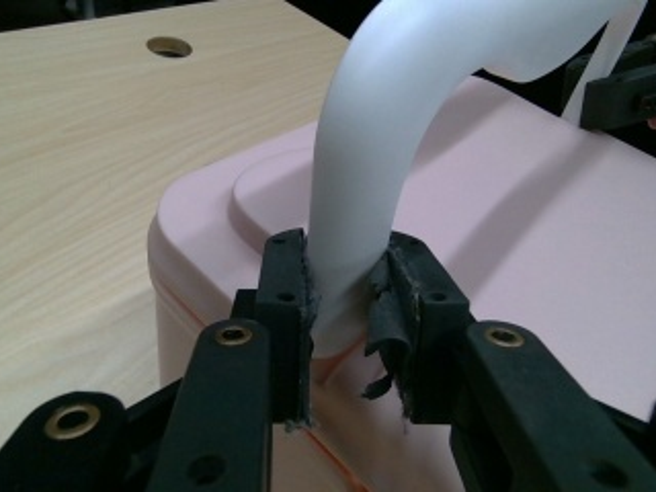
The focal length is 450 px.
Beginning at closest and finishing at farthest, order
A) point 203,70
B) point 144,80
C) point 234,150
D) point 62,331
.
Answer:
point 62,331 < point 234,150 < point 144,80 < point 203,70

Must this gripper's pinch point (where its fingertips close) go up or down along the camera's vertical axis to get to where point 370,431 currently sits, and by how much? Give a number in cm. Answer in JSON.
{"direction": "down", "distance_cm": 2.9}

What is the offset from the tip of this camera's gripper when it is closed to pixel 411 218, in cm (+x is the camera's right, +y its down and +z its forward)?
(2.7, -1.8, 5.3)

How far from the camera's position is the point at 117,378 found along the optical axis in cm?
23.9

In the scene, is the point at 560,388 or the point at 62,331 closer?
the point at 560,388

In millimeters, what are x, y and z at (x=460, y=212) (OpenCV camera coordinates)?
(51, -13, 178)

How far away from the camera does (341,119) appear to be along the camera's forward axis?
0.083m

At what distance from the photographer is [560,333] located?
0.424 ft

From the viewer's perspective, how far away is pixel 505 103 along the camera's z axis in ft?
0.777

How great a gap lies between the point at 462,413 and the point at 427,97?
0.057 m

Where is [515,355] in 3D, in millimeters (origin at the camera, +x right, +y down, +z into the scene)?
(29, 17, 70)

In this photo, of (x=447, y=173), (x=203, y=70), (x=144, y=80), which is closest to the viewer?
(x=447, y=173)

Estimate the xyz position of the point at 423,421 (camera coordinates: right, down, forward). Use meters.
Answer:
(0.017, 0.031, 0.080)

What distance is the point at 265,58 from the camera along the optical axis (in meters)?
0.525

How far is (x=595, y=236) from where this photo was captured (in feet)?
0.593

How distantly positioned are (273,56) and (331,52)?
87 millimetres

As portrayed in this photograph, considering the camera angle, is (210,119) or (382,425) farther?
(210,119)

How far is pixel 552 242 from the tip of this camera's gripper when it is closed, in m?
0.103

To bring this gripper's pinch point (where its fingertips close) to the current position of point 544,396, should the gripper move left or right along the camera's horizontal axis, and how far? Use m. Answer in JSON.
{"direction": "right", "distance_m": 0.025}

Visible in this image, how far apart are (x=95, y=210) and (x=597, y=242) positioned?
30.3 cm

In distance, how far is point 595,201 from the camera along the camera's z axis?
7.63 inches

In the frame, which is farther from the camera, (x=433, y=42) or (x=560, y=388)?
(x=433, y=42)

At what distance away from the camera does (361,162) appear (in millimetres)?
83

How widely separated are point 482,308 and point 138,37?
502mm

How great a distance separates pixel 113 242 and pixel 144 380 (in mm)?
104

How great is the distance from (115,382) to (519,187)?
22.6 cm

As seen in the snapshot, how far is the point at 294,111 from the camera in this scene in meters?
0.466
